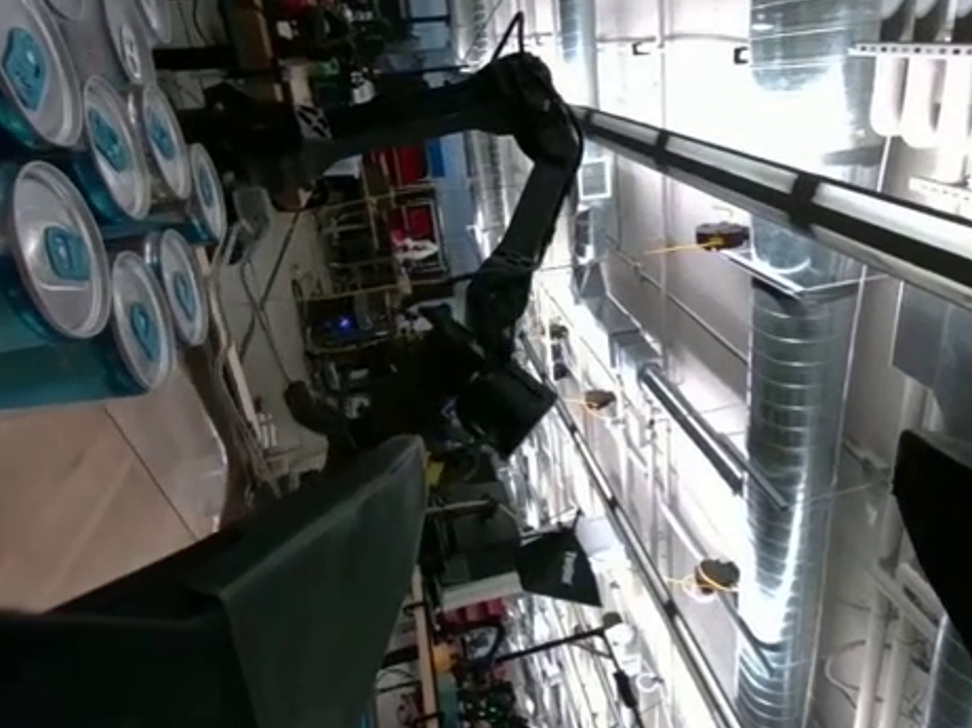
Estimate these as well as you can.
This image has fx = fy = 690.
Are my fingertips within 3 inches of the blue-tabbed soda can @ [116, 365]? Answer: Nope
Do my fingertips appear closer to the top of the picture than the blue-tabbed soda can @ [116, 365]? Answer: Nope
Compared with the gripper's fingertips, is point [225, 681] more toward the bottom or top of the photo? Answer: Bottom
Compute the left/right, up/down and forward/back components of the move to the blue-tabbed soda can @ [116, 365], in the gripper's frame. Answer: 6.6 inches to the left, then 1.0 inches down, then 4.5 inches forward
